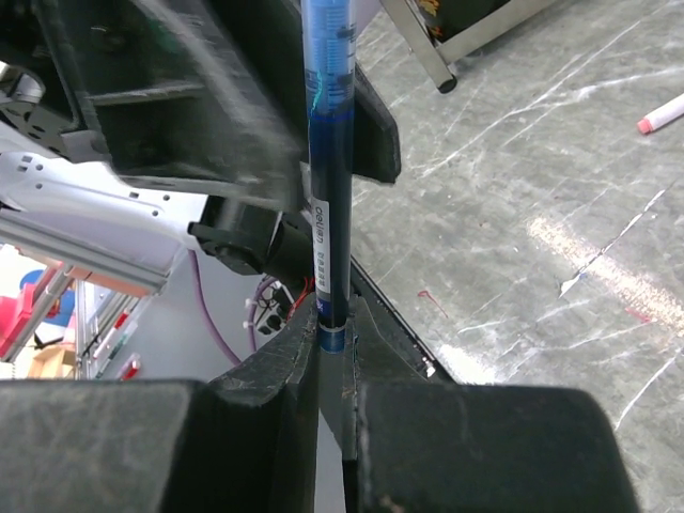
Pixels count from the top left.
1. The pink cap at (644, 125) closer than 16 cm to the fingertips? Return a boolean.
false
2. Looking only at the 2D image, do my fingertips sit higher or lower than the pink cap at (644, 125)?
lower
